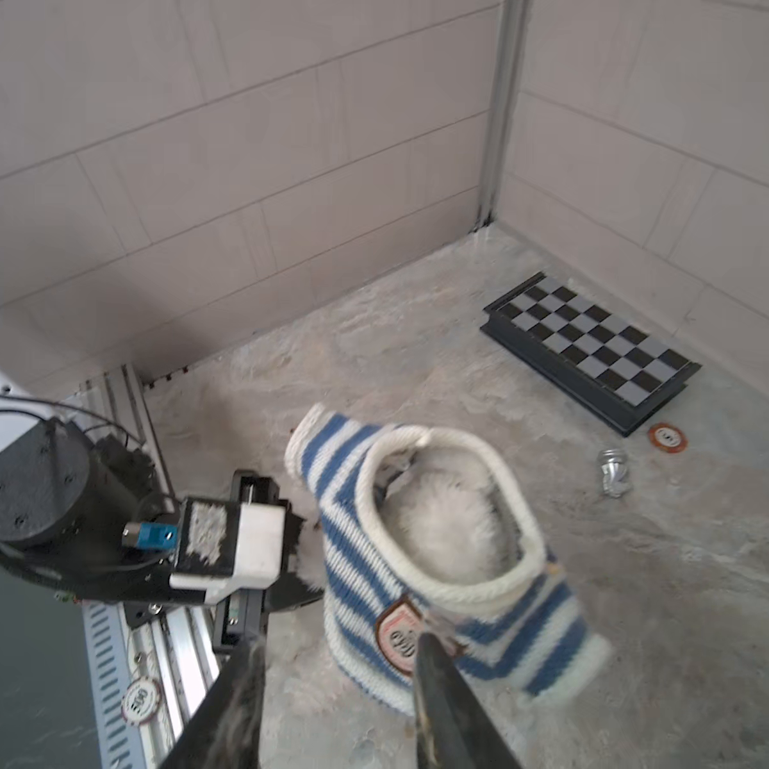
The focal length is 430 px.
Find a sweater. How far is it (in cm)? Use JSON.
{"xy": [349, 552], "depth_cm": 20.9}
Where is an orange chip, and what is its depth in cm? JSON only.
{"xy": [667, 437], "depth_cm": 53.3}
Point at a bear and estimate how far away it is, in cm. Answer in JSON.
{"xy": [442, 526], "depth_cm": 21.6}
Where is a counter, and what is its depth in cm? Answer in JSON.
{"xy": [735, 598], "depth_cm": 43.0}
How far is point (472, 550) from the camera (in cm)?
20.8
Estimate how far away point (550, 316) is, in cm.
62.4
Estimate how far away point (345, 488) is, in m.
0.212
